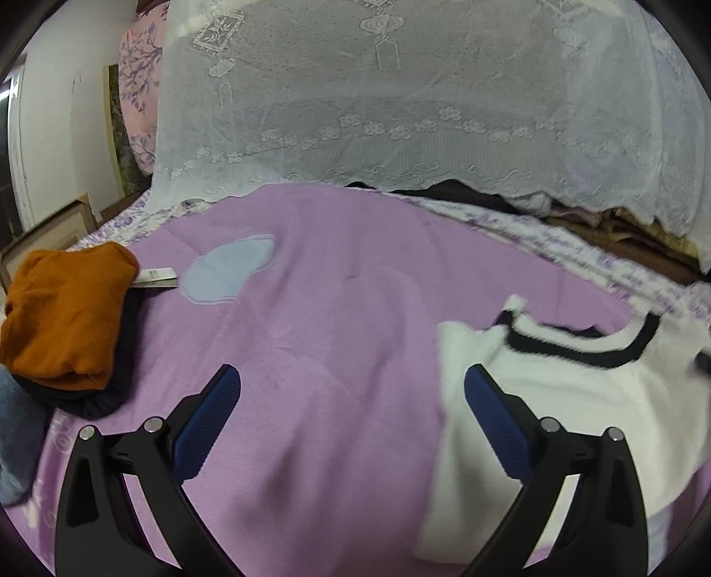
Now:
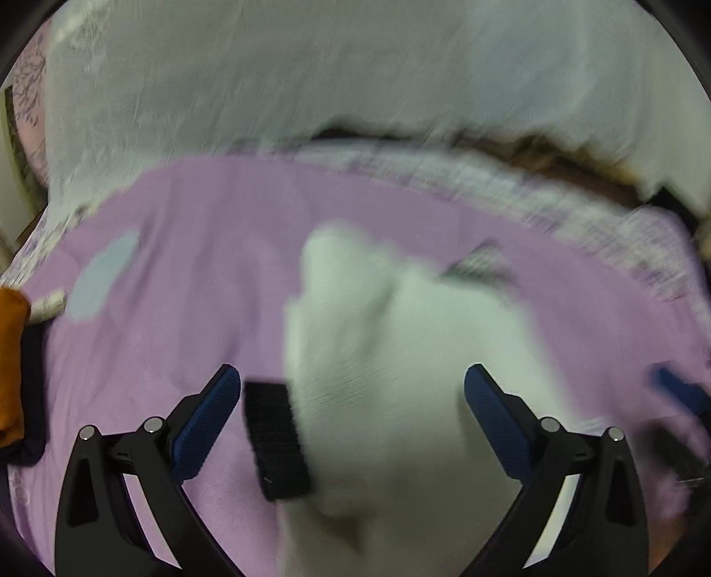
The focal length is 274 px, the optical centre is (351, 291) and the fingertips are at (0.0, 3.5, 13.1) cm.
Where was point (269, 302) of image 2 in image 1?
[412, 323]
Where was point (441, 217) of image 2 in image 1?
[545, 275]
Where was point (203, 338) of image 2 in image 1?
[356, 344]
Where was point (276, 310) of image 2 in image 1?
[420, 330]
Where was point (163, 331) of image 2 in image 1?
[313, 331]
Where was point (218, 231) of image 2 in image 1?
[360, 255]
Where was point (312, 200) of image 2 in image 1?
[440, 243]
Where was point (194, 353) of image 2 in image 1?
[348, 354]
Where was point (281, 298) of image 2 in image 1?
[424, 321]
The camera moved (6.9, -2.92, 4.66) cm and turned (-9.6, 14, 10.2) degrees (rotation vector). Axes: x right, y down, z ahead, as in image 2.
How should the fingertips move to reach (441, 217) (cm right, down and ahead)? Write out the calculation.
Match in image 1: (545, 275)
Lens distortion: too large to triangulate
Depth by eye ≈ 31.5 cm
Right of the camera ≈ 11.0 cm
Down from the camera ≈ -9.0 cm
Offset = (right, down, depth) − fingertips = (11.0, -9.0, 31.5) − (0.0, 3.5, 13.1) = (11.0, -12.5, 18.4) cm
Between the fingers? no
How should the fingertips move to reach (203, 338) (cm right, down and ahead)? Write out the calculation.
Match in image 1: (356, 344)
Lens distortion: too large to triangulate
Depth by eye ≈ 19.2 cm
Right of the camera ≈ -11.8 cm
Down from the camera ≈ 3.7 cm
Offset = (right, down, depth) − fingertips = (-11.8, 3.7, 19.2) − (0.0, 3.5, 13.1) = (-11.8, 0.2, 6.1) cm
Between the fingers? no
